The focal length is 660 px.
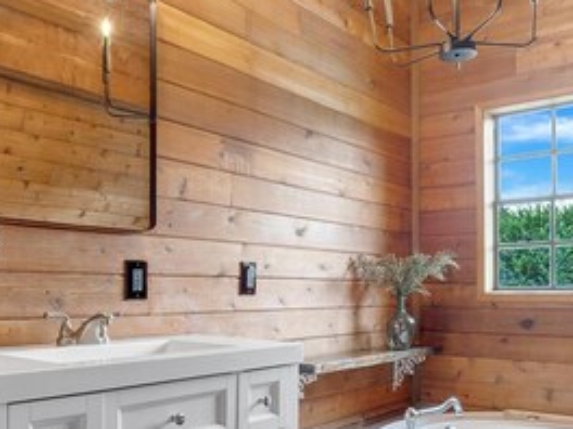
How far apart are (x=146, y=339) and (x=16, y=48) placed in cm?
87

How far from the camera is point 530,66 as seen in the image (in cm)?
302

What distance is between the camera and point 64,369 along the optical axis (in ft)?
4.31

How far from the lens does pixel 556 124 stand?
3047 mm

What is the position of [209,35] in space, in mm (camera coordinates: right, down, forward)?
(-257, -605, 2414)

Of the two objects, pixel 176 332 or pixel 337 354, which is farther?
pixel 337 354

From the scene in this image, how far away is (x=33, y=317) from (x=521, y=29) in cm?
244

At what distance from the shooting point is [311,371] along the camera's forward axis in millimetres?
2352

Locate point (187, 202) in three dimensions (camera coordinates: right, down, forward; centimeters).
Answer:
(-32, -3, 226)

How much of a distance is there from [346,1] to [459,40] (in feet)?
4.58

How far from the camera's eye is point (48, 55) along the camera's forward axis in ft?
6.33

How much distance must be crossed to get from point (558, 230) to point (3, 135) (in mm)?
2330

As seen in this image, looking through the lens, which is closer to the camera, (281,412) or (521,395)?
(281,412)

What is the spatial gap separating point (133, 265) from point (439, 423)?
4.84 feet

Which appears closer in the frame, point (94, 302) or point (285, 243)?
point (94, 302)

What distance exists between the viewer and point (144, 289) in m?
2.09

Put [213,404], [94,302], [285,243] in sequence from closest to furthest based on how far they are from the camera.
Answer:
[213,404]
[94,302]
[285,243]

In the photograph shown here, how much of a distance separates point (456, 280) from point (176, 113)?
1612 millimetres

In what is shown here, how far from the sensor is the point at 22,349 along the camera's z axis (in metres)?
1.74

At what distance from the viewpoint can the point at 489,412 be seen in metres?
2.80

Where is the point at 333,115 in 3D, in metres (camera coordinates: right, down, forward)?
(0.21, -0.41, 2.91)

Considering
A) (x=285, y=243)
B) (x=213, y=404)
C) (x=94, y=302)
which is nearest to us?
(x=213, y=404)

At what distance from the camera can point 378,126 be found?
317 centimetres
